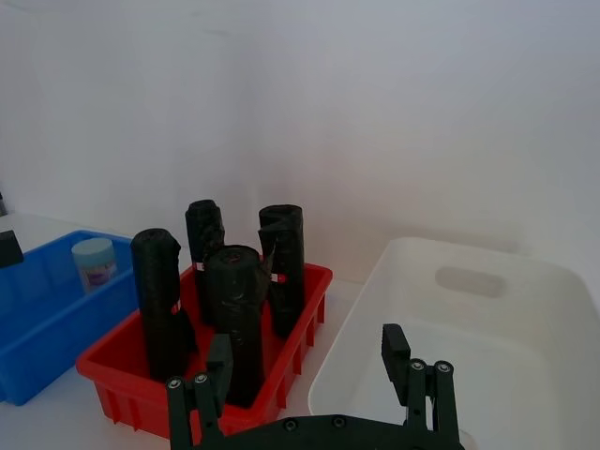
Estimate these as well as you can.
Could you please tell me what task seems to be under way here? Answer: The gripper seems to be sorting or moving items between the bins.
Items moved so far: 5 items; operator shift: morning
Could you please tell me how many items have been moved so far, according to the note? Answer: According to the note, 5 items have been moved so far.
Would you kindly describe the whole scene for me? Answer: A blue bin, a red bin and a white bin sit on a pale surface in front of a plain white wall. Four black rolls stand upright in the red bin, and a small jar with a pale blue lid is in the blue bin. An open black gripper reaches in from the bottom of the view.
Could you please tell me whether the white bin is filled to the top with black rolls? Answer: No, there are no black rolls in the white bin.
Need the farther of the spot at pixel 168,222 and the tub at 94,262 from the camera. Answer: the spot at pixel 168,222
